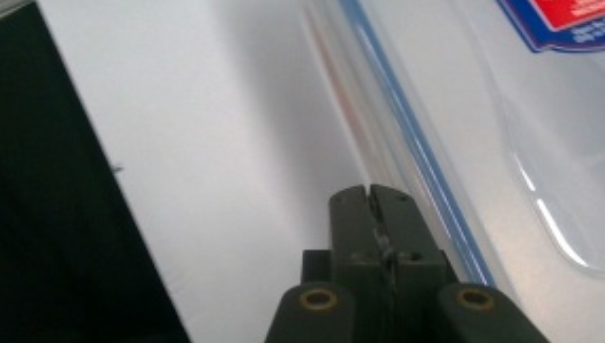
Prompt: Could you estimate how far the spot at pixel (345, 77) is from the camera?
Options: 18.7 centimeters | 5.2 centimeters | 9.9 centimeters
Response: 18.7 centimeters

Prompt: Pick the nearer of the spot at pixel (318, 115) and the spot at pixel (56, 157).
Options: the spot at pixel (318, 115) | the spot at pixel (56, 157)
Response: the spot at pixel (318, 115)

Prompt: Please report the distance between the lens and the spot at pixel (589, 145).
Options: 17.2 centimeters | 50.2 centimeters | 29.4 centimeters
Response: 17.2 centimeters

